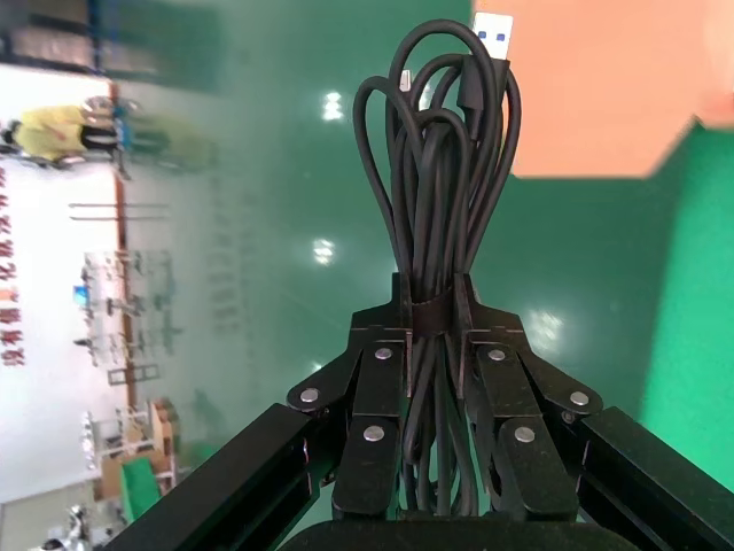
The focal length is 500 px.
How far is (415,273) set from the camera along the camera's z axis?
0.520ft

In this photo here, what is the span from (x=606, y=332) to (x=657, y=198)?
0.421ft

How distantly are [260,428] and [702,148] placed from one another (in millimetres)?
403

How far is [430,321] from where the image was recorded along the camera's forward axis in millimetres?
155

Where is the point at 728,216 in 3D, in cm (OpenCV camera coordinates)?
(27.1, -4.4, 35.3)

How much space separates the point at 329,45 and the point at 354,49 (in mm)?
80

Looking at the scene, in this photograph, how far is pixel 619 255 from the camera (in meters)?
0.43

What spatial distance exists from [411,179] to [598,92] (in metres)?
0.35

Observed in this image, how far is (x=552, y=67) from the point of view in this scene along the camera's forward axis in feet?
1.50

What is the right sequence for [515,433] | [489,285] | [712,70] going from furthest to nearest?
[489,285]
[712,70]
[515,433]

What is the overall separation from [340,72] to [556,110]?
423mm

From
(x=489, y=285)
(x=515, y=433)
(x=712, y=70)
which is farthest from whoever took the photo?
(x=489, y=285)

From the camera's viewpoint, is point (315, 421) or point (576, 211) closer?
point (315, 421)

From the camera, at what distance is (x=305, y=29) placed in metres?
0.86

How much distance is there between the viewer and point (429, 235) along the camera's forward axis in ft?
0.51

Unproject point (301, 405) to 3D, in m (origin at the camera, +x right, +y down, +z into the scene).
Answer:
(-0.014, 0.028, 0.108)

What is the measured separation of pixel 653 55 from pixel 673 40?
1.8 cm

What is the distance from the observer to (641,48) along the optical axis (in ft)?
1.27

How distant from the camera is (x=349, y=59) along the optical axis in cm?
75.4

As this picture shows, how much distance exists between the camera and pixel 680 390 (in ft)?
1.29

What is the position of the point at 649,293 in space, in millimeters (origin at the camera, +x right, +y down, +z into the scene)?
(241, 15, 407)

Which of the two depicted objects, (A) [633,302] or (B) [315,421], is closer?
(B) [315,421]

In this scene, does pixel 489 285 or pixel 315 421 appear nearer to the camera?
pixel 315 421
